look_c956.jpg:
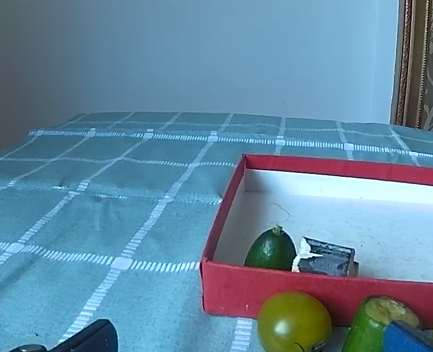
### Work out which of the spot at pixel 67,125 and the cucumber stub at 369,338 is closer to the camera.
the cucumber stub at 369,338

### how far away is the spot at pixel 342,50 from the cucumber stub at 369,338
806 millimeters

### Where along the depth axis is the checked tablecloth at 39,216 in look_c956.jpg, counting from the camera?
329 millimeters

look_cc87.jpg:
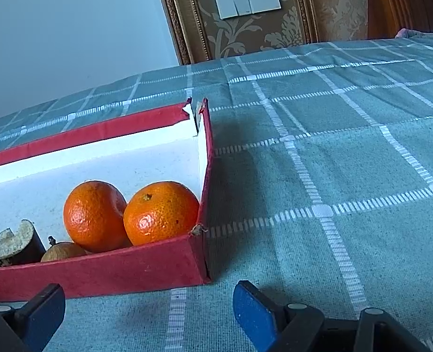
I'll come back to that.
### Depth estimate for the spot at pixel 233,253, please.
190 millimeters

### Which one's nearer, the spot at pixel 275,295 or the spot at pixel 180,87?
the spot at pixel 275,295

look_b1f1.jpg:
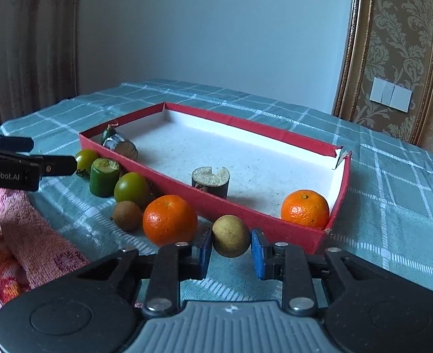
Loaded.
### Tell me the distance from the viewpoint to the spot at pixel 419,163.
378 millimeters

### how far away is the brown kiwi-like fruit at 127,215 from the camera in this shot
187 millimeters

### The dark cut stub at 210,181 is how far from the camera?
212 millimeters

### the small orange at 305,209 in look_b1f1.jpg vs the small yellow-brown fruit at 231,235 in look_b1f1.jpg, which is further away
the small orange

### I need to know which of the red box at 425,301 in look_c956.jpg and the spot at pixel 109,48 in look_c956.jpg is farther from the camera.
the spot at pixel 109,48 in look_c956.jpg

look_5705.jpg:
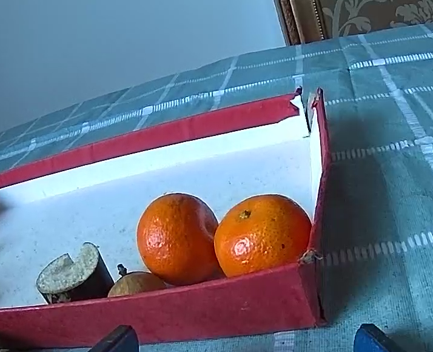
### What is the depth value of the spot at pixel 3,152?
595 millimeters

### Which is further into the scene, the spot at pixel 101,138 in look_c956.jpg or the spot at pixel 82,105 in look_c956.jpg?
the spot at pixel 82,105 in look_c956.jpg

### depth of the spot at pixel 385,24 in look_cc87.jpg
894 millimeters

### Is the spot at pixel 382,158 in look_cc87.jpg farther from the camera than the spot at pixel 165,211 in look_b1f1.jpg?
yes

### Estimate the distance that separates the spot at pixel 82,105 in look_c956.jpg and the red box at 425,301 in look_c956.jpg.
836 millimeters

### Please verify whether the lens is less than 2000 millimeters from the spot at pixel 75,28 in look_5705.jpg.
yes

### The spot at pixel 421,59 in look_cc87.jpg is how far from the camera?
467 millimeters

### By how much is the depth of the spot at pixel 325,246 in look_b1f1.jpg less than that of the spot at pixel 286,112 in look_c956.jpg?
708 millimeters

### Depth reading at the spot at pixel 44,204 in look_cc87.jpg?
271 millimeters

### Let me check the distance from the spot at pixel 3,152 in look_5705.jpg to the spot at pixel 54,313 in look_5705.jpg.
486 millimeters

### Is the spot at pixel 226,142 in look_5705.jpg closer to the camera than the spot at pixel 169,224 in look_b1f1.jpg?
no

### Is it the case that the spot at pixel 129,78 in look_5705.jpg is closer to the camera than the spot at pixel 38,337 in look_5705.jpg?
no

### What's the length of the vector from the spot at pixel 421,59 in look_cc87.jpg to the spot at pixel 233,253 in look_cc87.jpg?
482 millimeters

